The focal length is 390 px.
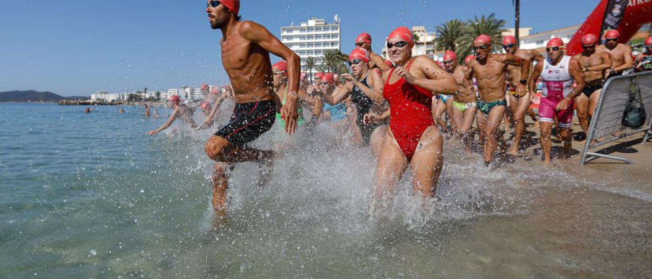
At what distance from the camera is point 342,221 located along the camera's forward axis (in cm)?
337

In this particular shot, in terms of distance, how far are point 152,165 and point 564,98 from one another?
7.04m

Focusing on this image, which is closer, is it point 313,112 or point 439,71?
point 439,71

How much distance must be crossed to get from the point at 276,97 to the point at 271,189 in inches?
57.5

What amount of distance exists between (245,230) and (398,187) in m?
1.40

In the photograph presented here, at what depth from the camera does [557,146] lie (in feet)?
24.5

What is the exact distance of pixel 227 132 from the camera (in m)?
3.40

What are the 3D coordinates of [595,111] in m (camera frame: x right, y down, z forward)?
(3.82, -0.40, 5.47)

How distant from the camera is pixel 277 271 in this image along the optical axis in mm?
2469

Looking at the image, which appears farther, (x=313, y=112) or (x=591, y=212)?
(x=313, y=112)

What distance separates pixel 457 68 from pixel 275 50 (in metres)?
6.48

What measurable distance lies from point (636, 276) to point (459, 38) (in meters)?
54.0

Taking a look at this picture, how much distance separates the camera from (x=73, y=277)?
8.29 feet

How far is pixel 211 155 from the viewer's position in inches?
130

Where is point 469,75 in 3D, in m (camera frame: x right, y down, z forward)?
(2.49, -1.11, 6.70)

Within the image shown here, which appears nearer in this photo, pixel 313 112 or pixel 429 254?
pixel 429 254

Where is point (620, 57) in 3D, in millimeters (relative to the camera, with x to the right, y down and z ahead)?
(5919, -1645, 7773)

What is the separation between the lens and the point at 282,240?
3.00 m

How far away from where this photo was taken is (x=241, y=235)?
3174mm

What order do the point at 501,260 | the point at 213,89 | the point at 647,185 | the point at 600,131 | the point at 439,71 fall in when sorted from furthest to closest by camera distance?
1. the point at 213,89
2. the point at 600,131
3. the point at 647,185
4. the point at 439,71
5. the point at 501,260

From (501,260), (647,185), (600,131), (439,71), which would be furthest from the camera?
(600,131)

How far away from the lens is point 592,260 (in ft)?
8.11

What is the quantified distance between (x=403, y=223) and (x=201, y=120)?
1384cm
